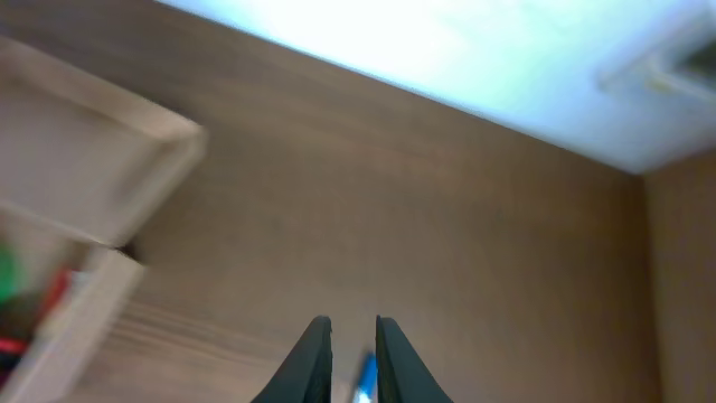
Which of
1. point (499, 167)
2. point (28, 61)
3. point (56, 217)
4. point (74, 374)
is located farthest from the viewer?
point (499, 167)

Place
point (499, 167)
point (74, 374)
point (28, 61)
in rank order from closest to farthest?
point (74, 374)
point (28, 61)
point (499, 167)

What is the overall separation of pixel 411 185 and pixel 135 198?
13.69 inches

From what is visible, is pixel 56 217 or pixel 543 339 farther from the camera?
pixel 543 339

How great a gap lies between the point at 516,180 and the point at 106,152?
1.851 ft

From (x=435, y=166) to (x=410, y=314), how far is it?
216 mm

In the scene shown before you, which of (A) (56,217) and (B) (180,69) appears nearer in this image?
(A) (56,217)

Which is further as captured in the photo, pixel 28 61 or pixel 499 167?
pixel 499 167

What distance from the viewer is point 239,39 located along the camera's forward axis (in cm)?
52.4

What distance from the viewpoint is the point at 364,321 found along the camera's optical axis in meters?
0.437

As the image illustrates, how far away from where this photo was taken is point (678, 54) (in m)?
0.398

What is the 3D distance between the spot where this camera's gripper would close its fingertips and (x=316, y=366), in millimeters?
28

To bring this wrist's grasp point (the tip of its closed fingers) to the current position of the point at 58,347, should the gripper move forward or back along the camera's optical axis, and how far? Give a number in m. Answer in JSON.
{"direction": "forward", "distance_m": 0.192}

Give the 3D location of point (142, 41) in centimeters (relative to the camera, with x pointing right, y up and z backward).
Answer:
(-28.5, 21.2, -48.3)

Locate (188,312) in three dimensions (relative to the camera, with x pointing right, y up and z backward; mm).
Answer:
(-180, -122, -392)

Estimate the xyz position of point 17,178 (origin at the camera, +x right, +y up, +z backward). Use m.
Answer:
(-0.367, 0.024, -0.391)

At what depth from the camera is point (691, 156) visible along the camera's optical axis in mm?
555

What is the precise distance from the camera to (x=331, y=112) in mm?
522

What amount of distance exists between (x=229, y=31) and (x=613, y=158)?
63.5 centimetres

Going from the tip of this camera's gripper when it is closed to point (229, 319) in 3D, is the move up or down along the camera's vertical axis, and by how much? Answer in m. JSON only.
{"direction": "down", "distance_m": 0.097}

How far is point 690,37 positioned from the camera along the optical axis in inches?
15.01

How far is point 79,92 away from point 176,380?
0.358 m

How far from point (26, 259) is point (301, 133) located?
33.1 cm

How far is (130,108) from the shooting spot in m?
0.445

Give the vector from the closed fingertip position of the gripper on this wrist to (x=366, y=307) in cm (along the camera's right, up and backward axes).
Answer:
(1.4, -9.6, -34.9)

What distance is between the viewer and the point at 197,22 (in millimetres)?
514

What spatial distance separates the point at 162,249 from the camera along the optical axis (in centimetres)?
40.7
